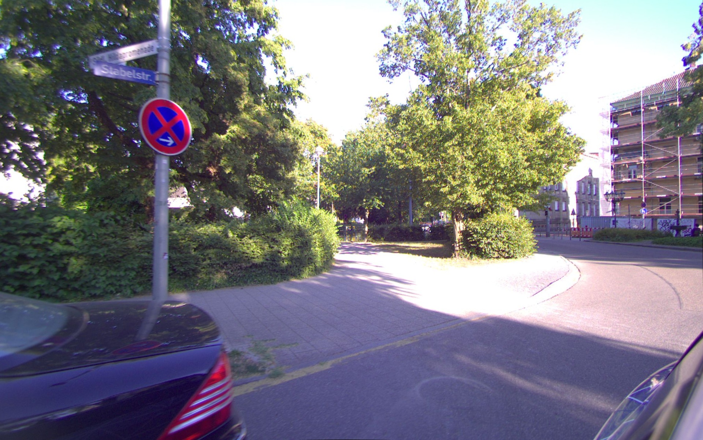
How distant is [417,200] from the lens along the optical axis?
47.7 ft

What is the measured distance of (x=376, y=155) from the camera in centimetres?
2674

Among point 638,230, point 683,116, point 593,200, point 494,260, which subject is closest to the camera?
point 494,260

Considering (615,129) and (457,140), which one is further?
(615,129)

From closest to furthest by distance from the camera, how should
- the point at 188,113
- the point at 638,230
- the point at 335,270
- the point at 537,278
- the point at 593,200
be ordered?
the point at 188,113, the point at 537,278, the point at 335,270, the point at 638,230, the point at 593,200

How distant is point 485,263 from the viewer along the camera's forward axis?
1257 cm

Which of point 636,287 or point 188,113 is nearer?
point 188,113

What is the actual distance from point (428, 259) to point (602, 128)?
42.2 meters

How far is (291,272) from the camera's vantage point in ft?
32.2

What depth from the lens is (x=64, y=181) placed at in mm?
12752

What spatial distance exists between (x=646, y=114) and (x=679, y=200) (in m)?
9.88

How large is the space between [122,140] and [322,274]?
39.5 feet

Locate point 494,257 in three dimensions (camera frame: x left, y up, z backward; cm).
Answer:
(-549, -150, -1355)

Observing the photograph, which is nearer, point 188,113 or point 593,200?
point 188,113

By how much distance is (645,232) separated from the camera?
29689 millimetres

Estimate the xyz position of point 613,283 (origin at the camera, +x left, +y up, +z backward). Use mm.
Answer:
(-6561, -1603, -8955)

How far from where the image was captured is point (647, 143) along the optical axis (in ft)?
137

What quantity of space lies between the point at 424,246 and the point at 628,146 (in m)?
37.5

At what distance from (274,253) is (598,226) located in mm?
39007

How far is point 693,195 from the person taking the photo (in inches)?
1522

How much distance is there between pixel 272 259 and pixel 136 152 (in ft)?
15.6

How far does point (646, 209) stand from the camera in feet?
133

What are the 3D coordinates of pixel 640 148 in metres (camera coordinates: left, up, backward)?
(-34.01, 7.54, -42.14)
